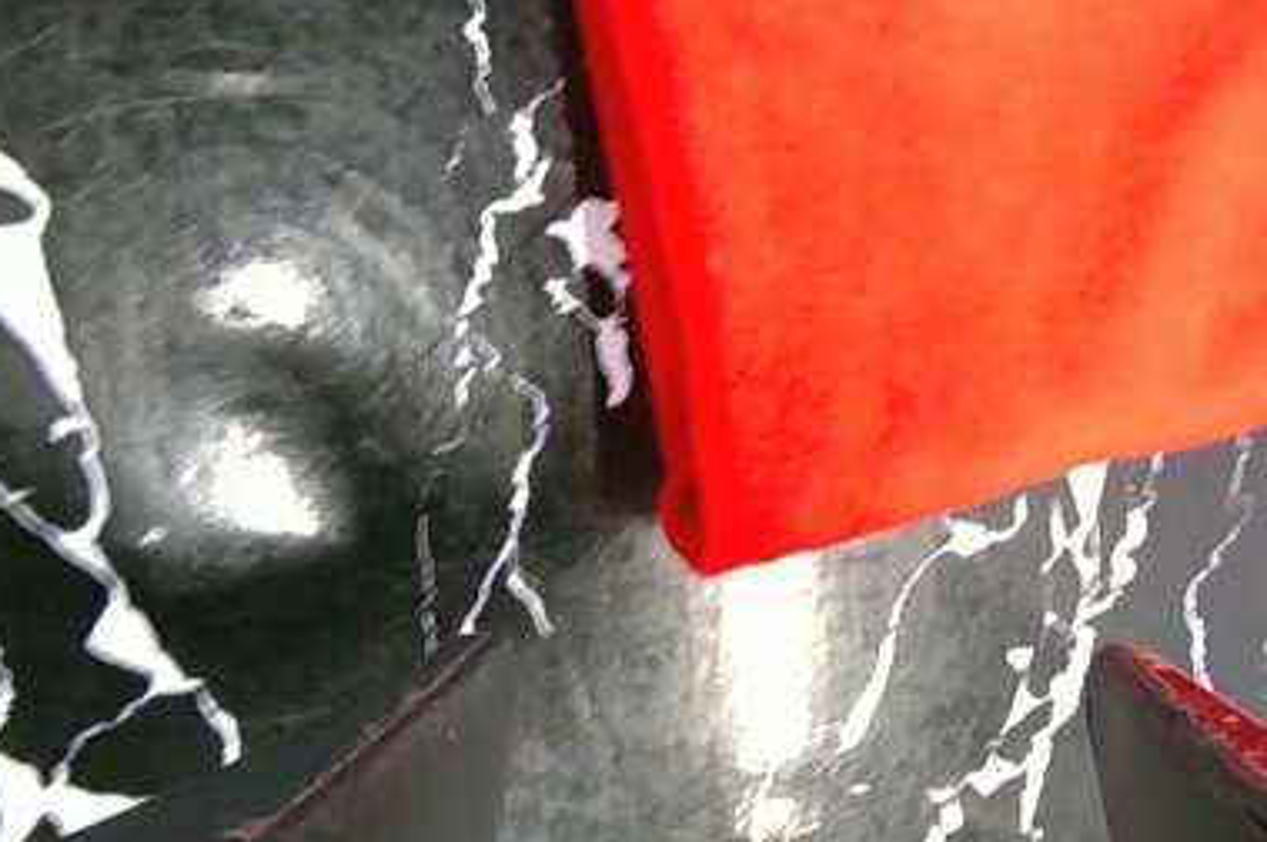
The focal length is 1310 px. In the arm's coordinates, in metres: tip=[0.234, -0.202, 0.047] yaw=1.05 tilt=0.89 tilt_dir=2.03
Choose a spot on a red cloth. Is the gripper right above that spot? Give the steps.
Red cloth: pixel (1114, 78)
Where the gripper would land: (643, 615)
Offset right in the picture ~ 0.067 m
Offset up in the picture ~ 0.076 m
Picture right, in the arm's axes = (cos(yaw), sin(yaw)) = (cos(1.05), sin(1.05)) = (0.498, 0.867)
Picture up, in the arm's axes = (-sin(yaw), cos(yaw)) = (-0.867, 0.498)
Move = offset right * picture right + offset up * picture up = 0.067 * (0.498, 0.867) + 0.076 * (-0.867, 0.498) = (-0.033, 0.096) m
Goal = tip + move = (0.234, -0.202) + (-0.033, 0.096) = (0.201, -0.106) m
Length of the move = sqrt((-0.033)**2 + 0.096**2) = 0.102 m
Lined up (within 0.02 m)? 0.102 >= 0.02, so no
